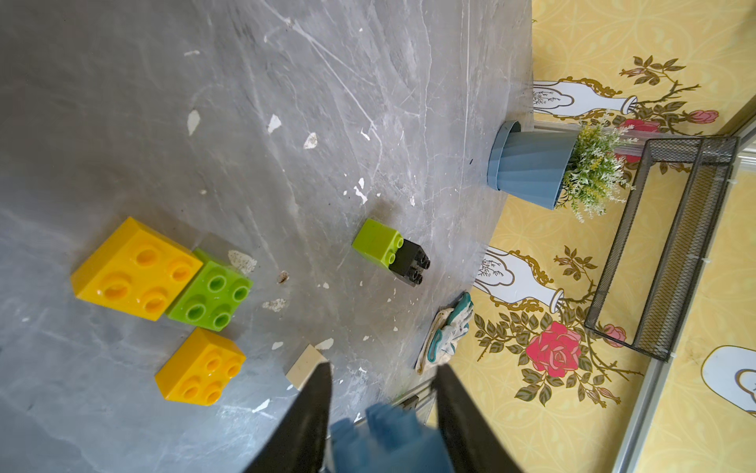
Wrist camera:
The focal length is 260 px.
Q: How far ahead of your fingertips is the large yellow brick at pixel (x=135, y=270), counting only the way the gripper faces?
A: 3.2cm
Q: From the wrist camera, does the large yellow brick at pixel (x=135, y=270) show up left or right of the gripper?
A: left
Q: In the wrist cam view, is the large yellow brick at pixel (x=135, y=270) up or down from where the gripper points, and by how much?
A: up 2.2cm
